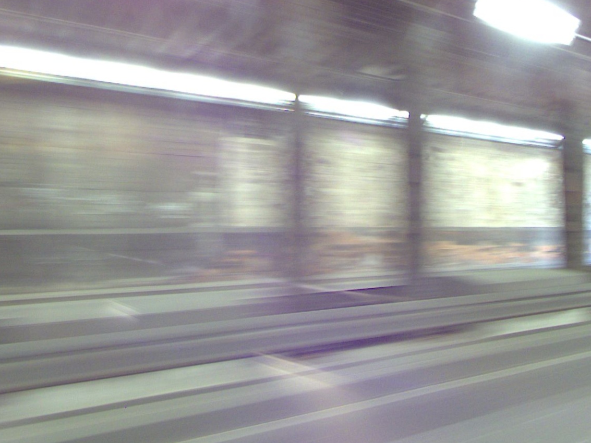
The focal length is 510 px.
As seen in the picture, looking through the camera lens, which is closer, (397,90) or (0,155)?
(397,90)

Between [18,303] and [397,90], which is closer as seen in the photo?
[397,90]

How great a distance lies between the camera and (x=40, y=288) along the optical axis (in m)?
9.31

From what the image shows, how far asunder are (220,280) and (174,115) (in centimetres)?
359

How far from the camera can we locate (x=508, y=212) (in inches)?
697

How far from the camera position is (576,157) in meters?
7.99

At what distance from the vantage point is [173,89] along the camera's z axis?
10575mm

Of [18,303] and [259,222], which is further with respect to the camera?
[259,222]

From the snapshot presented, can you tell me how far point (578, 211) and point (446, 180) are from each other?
798 cm

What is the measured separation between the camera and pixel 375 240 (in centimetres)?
1412

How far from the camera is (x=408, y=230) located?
20.1 feet

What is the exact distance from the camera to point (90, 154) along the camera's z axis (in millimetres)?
9846

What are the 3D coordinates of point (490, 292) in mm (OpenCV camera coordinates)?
(2284, 804, 6279)

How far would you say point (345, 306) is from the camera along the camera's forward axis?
6.46 m

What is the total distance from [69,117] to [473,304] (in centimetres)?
782

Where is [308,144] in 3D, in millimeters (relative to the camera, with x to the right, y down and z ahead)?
(121, -744, 5171)

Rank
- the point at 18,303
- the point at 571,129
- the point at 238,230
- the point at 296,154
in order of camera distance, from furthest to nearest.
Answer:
1. the point at 238,230
2. the point at 18,303
3. the point at 571,129
4. the point at 296,154

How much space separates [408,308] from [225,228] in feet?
22.2

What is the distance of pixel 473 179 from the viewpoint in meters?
16.7

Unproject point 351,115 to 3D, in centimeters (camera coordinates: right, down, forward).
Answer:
(144, -264, 1346)

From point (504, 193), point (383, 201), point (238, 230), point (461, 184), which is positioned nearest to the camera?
point (238, 230)

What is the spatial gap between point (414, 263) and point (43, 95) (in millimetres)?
7467

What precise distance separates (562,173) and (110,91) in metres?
8.20
